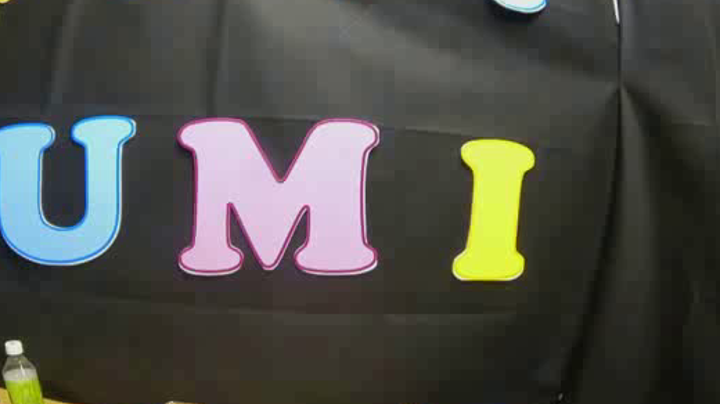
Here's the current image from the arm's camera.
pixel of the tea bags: Tea bags not found
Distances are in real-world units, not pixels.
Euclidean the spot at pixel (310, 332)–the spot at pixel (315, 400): 16.1 cm
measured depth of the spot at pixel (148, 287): 74.8 cm
